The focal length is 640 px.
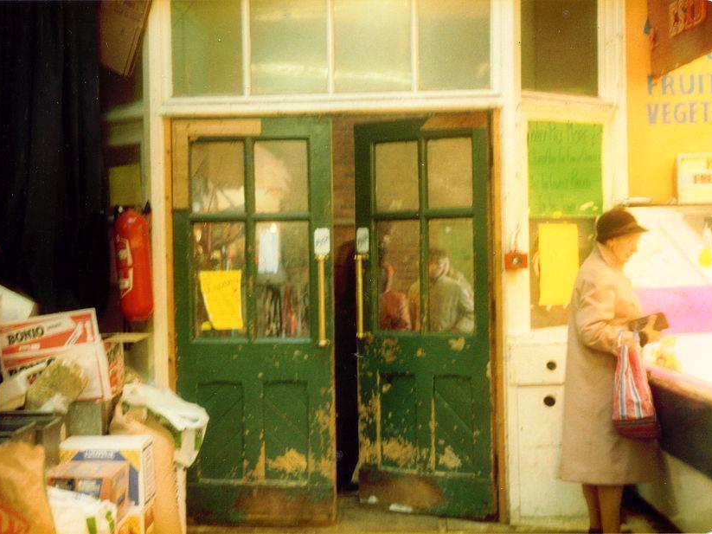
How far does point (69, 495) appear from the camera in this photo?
95.1 inches

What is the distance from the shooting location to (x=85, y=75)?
10.6 feet

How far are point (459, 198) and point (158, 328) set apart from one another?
5.83 feet

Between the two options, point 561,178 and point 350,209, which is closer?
point 561,178

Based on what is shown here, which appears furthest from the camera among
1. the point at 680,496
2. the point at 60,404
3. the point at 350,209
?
the point at 350,209

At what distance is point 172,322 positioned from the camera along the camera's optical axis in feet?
11.5

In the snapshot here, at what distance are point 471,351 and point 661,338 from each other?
976 millimetres

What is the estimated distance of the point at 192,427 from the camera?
3085 millimetres

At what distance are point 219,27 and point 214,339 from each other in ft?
5.57

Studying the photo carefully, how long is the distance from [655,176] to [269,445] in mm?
2593

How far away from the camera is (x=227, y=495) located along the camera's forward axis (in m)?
3.51

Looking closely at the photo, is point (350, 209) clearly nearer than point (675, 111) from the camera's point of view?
No

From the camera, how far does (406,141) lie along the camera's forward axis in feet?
11.7

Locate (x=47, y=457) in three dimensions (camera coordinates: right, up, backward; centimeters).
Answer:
(-124, -77, -257)

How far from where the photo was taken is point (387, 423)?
3643mm

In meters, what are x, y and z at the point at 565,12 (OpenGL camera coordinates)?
(1.17, 1.42, -3.61)

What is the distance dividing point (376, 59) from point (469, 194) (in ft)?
2.94

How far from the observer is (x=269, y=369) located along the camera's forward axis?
3.49 meters

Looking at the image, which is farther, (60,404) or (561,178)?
(561,178)

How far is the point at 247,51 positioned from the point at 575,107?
1811 mm

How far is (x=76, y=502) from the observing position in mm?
2371

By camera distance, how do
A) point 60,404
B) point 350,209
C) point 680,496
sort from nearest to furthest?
point 60,404 < point 680,496 < point 350,209

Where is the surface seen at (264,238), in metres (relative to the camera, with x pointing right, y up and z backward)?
(-0.50, 0.16, -3.51)
